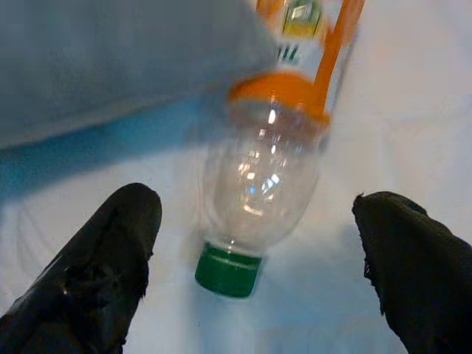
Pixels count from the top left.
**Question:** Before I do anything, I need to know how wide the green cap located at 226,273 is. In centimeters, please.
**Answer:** 2.3

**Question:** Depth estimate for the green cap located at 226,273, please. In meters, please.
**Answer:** 0.160

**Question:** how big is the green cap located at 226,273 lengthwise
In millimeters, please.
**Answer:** 33

